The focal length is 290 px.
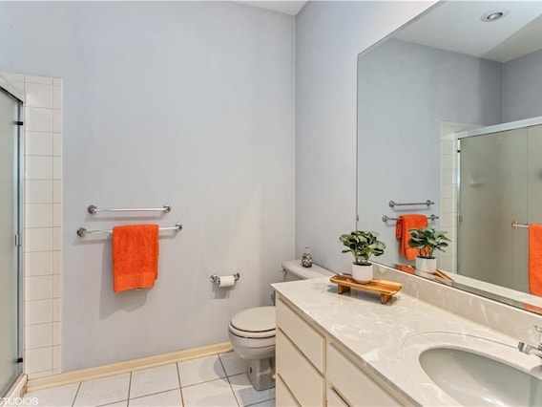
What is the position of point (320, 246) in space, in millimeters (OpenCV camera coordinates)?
(354, 313, 2070)

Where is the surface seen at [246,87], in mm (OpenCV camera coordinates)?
(-192, -911, 2245)

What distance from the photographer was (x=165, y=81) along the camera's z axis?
79.8 inches

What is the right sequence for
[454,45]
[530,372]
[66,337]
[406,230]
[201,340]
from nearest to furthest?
1. [530,372]
2. [454,45]
3. [406,230]
4. [66,337]
5. [201,340]

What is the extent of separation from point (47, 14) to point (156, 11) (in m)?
0.65

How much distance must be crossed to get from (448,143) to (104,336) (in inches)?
90.5

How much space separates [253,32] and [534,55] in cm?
187

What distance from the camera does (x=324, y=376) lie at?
1.03 meters

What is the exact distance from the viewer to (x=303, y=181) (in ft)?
7.47

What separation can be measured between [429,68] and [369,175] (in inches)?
22.8

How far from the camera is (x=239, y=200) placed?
7.35ft

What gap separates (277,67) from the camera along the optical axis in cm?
235

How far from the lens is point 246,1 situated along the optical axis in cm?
218

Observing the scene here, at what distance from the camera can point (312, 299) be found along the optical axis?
1.27m

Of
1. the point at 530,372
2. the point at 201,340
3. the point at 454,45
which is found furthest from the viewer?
the point at 201,340

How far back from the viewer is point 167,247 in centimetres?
205

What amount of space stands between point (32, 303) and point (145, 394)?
35.3 inches

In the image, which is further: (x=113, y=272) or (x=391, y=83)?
(x=113, y=272)

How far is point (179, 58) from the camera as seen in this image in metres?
2.06

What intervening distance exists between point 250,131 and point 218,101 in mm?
322

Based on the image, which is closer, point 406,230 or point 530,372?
point 530,372

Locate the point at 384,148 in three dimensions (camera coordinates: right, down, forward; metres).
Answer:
(0.62, -0.30, 1.57)

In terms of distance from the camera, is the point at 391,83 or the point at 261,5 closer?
the point at 391,83
